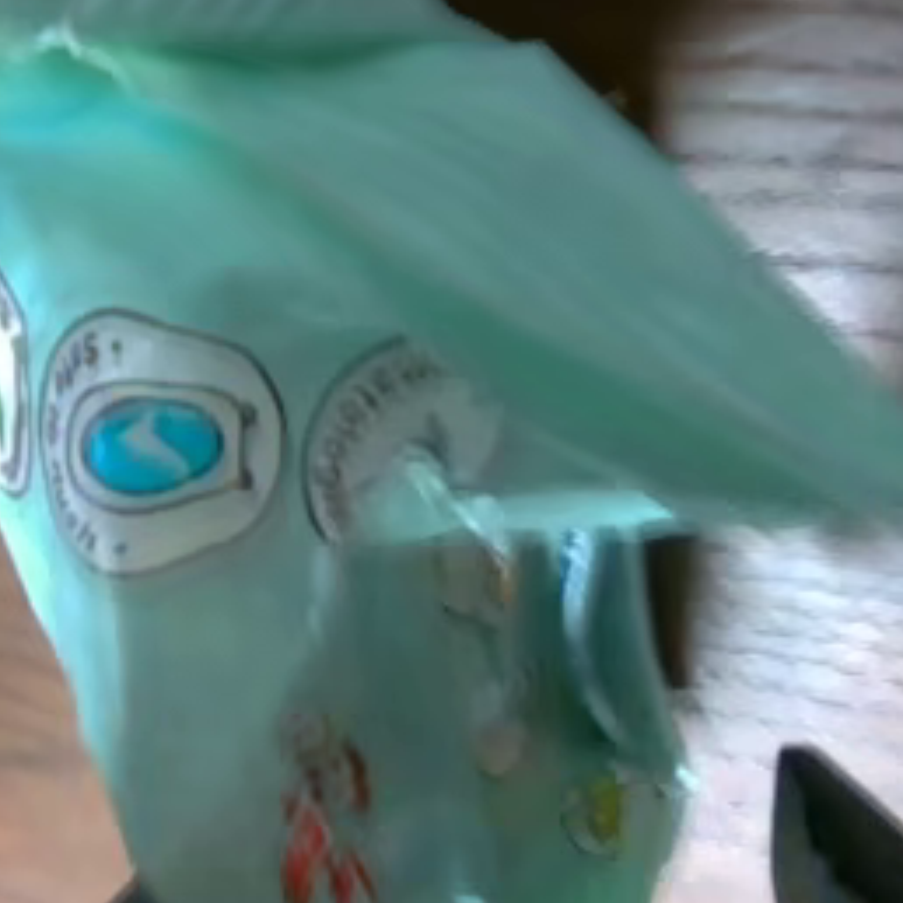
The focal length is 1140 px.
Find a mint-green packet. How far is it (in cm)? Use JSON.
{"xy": [369, 355], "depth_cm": 5.4}
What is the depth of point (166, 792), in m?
0.062
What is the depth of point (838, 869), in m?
0.074
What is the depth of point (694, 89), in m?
0.078
